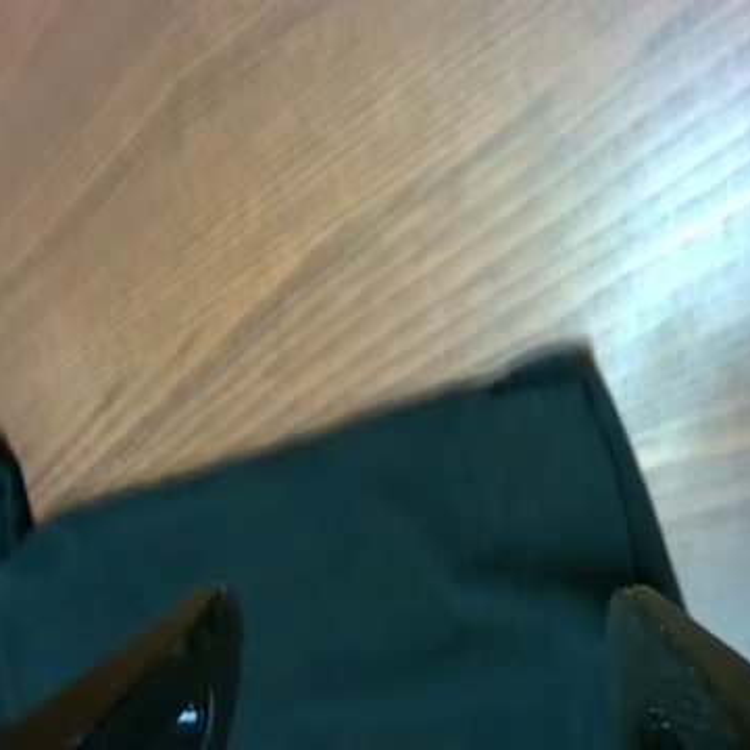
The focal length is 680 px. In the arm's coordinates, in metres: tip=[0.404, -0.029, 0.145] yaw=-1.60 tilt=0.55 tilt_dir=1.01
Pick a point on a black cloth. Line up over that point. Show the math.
Black cloth: at (419, 542)
Where the gripper would land: (634, 412)
Error right in the picture ≈ -0.082 m
Error up in the picture ≈ -0.064 m
Picture right, in the arm's axes = (cos(yaw), sin(yaw)) = (cos(-1.60), sin(-1.60)) = (-0.029, -1.000)
Picture up, in the arm's axes = (-sin(yaw), cos(yaw)) = (1.000, -0.029)
Move = error right × picture right + error up × picture up = -0.082 × (-0.029, -1.000) + (-0.064) × (1.000, -0.029) = (-0.062, 0.084) m
New position = tip + move = (0.404, -0.029) + (-0.062, 0.084) = (0.342, 0.055) m
Length of the move = √((-0.062)² + 0.084²) = 0.104 m
Already lined up (within 0.02 m)? 0.104 ≥ 0.02, so no
